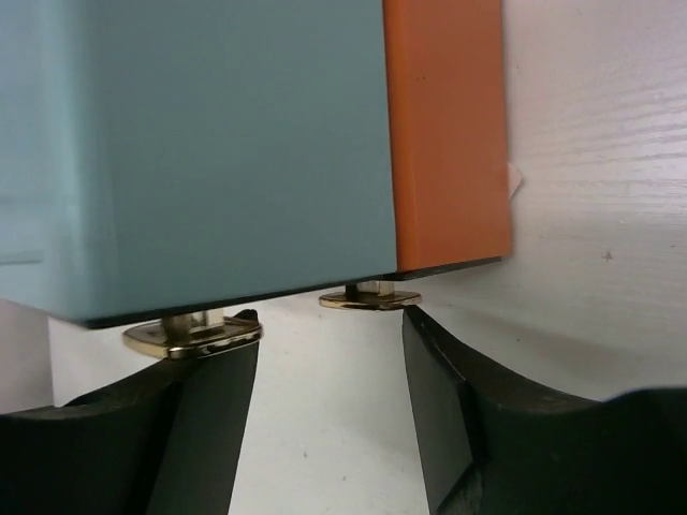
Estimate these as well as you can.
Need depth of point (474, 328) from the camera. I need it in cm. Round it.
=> roughly 18 cm
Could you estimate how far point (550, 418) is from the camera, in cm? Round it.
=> roughly 4 cm
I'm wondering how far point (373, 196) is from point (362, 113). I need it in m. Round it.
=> roughly 0.02 m
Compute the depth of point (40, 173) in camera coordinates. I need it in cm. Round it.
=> roughly 6 cm
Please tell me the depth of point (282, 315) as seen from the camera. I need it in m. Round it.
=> roughly 0.27 m
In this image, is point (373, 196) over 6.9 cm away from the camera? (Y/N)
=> Y
